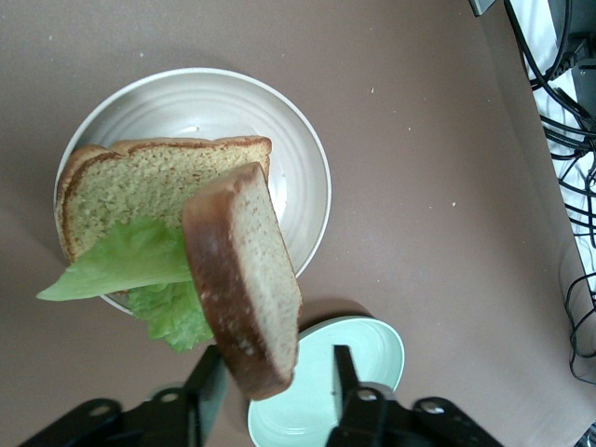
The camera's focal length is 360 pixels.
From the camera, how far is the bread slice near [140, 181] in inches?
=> 9.2
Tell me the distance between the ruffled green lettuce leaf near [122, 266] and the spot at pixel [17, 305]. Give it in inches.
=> 5.3
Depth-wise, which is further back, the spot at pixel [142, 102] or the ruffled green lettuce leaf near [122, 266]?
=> spot at pixel [142, 102]
